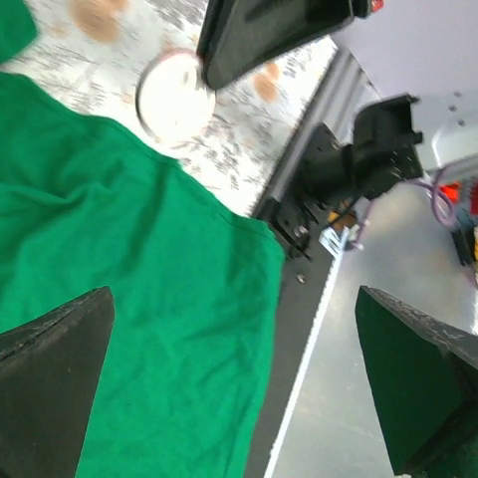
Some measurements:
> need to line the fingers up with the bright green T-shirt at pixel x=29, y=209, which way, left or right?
left
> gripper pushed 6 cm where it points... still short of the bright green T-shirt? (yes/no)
yes
